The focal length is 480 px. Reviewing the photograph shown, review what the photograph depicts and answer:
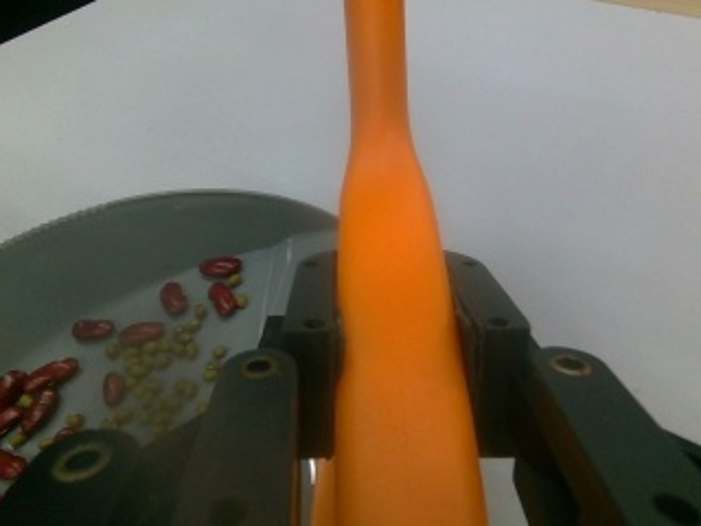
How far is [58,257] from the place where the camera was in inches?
6.71

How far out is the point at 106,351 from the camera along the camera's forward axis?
16.5 cm

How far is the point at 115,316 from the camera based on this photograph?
0.569 feet

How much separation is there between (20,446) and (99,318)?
0.05 m

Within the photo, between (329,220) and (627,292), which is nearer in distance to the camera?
(627,292)

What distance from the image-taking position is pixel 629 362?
151 mm

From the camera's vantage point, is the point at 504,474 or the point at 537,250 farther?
the point at 537,250

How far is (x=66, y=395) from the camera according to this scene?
6.25 inches

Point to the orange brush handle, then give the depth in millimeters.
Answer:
(397, 329), 85 millimeters

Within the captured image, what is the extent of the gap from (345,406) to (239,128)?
20.9cm

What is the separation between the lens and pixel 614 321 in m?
0.16

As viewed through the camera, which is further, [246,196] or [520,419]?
[246,196]

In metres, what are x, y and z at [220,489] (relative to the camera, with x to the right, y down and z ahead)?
(-0.013, 0.023, 0.049)

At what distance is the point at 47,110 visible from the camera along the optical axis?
284 millimetres

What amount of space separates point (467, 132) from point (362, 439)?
0.19 meters

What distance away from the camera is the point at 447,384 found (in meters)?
0.08

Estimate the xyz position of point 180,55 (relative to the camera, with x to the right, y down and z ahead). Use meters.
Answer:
(-0.113, -0.138, 0.313)

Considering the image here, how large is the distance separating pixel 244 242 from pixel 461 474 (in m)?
0.14
